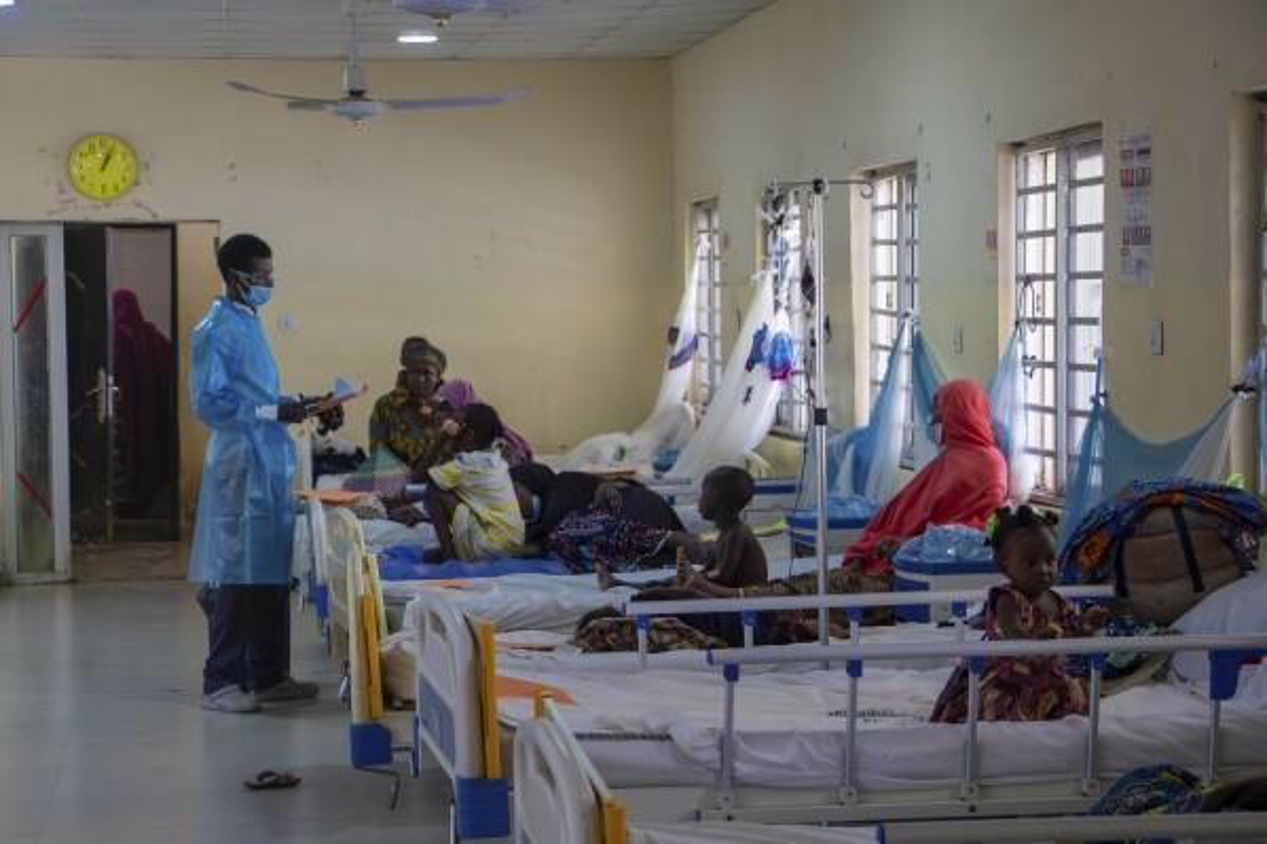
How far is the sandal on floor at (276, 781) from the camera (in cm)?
603.5
